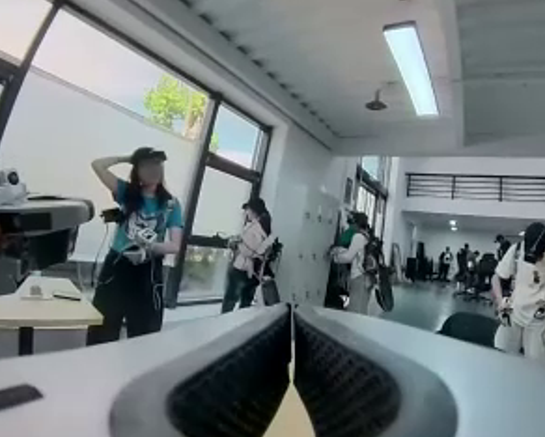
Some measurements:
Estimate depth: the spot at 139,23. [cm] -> about 165.3 cm
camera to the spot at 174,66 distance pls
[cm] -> about 224.5 cm
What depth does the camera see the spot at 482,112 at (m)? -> about 2.399 m
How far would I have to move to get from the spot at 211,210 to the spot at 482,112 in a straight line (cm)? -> about 310.1 cm
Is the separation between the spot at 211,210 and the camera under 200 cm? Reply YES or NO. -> NO
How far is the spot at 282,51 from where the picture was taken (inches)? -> about 87.1 in
